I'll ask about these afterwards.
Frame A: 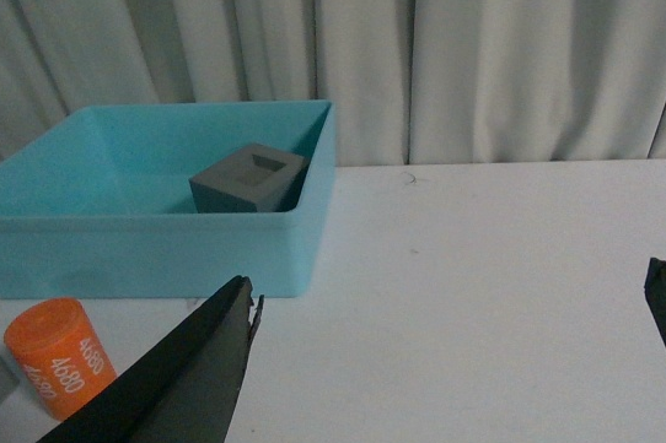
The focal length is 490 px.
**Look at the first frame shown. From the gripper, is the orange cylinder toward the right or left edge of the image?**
left

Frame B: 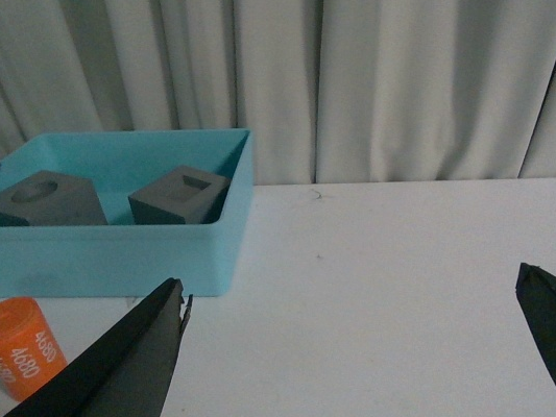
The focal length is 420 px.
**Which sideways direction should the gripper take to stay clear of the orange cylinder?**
right

